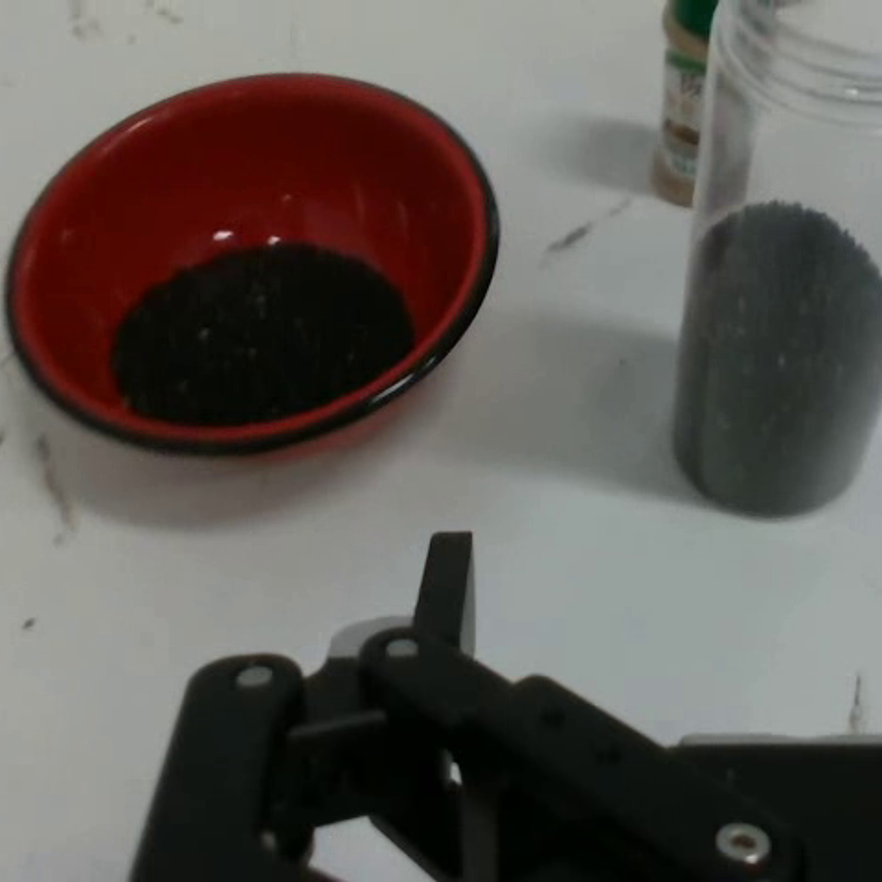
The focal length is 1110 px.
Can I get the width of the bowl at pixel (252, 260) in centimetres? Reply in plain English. Side to side, the width of the bowl at pixel (252, 260) is about 15.4 cm.
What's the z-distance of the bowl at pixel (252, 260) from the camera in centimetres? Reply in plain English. The camera sees the bowl at pixel (252, 260) at a depth of 41.1 cm.
